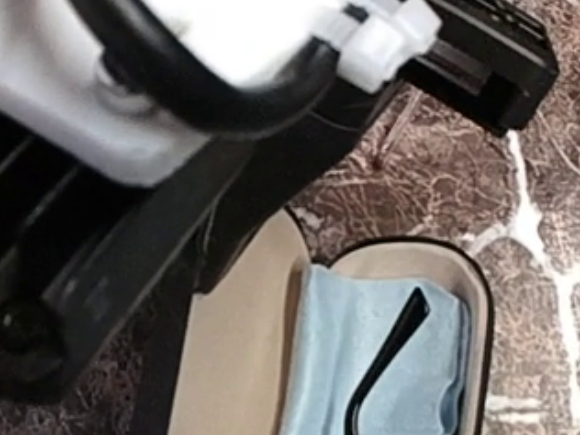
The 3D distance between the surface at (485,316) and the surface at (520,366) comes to 2.8 centimeters.
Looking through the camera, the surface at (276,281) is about 19.2 centimeters away.
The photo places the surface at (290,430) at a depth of 18.3 centimeters.
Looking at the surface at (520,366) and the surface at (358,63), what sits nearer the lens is the surface at (358,63).
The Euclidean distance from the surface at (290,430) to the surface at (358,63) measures 14.6 centimeters.
